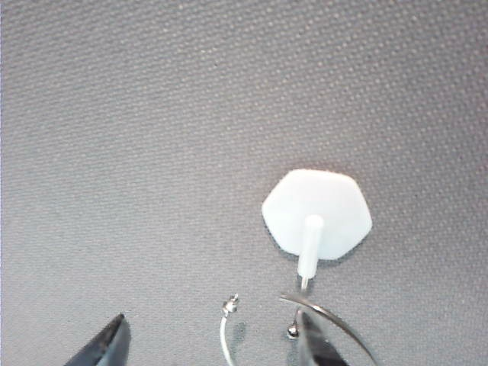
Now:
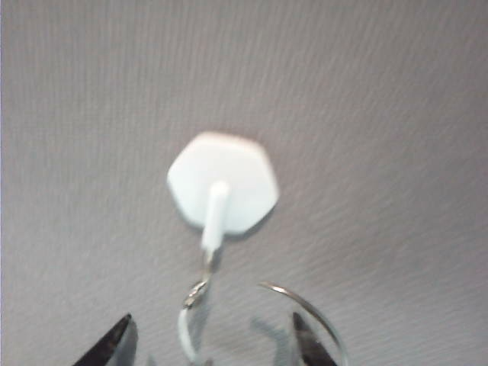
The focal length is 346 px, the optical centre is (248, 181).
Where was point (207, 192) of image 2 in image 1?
[301, 224]
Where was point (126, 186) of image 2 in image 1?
[222, 222]
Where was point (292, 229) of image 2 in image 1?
[387, 252]
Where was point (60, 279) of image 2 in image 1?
[163, 307]
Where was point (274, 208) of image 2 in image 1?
[369, 234]
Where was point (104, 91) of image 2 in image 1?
[198, 141]
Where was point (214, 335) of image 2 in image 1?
hidden
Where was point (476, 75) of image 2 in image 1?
out of view
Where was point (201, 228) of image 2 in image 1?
[297, 256]
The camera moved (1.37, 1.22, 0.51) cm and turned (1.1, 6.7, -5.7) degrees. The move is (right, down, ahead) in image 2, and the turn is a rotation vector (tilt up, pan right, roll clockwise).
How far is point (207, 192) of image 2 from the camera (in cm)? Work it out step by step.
Match in image 1: (301, 224)
Lens distortion: small
Corrected for the turn = (301, 224) rotated by (-1.1, -6.7, 5.7) degrees = (255, 233)
Shift in x = 255 - 207 = 48 px
Pixels from centre = 255 - 248 = 7 px
Depth = (focal length × move right - pixels from centre × move ahead) / shift = (346 × 1.37 - 7 × 0.51) / 48 = (474.02 - 3.57) / 48 = 470.45 / 48 = 9.8 cm
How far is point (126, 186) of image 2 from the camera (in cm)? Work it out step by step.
Match in image 1: (222, 222)
Lens distortion: small
Corrected for the turn = (222, 222) rotated by (-1.1, -6.7, 5.7) degrees = (176, 225)
Shift in x = 176 - 126 = 50 px
Pixels from centre = 176 - 248 = -72 px
Depth = (focal length × move right - pixels from centre × move ahead) / shift = (346 × 1.37 - (-72) × 0.51) / 50 = (474.02 - (-36.72)) / 50 = 510.74 / 50 = 10.2 cm
